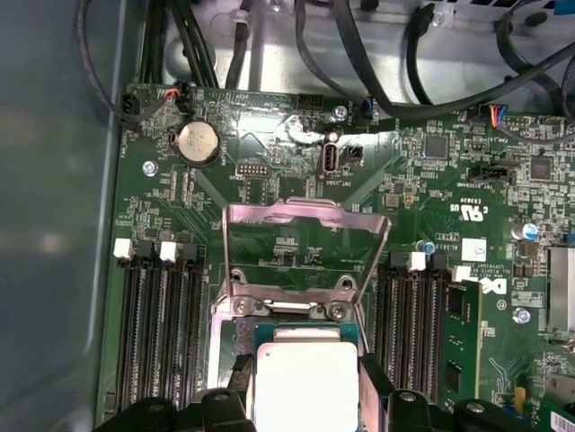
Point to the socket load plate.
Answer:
(305,215)

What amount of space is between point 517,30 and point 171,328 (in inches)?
10.16

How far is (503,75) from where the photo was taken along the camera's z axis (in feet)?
0.677

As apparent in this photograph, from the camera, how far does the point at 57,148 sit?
0.440 feet

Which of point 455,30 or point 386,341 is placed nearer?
point 386,341

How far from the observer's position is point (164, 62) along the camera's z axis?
0.659ft

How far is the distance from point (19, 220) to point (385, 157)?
0.160 meters

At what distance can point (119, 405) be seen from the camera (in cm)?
17.1

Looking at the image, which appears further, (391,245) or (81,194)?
(391,245)

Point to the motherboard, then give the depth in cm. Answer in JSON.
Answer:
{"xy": [270, 180], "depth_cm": 18.3}

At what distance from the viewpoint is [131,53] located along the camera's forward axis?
190 millimetres

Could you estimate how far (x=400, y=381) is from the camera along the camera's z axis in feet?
0.582

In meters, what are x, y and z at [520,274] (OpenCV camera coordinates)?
(0.123, 0.028, 0.185)

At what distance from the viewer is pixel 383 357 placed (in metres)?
0.178

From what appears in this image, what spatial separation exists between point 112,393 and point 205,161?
0.400 ft

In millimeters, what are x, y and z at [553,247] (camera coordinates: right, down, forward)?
(140, 14, 184)

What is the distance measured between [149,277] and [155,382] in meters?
0.051

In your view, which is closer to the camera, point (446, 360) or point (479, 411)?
point (479, 411)

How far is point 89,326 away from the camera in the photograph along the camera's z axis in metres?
0.166
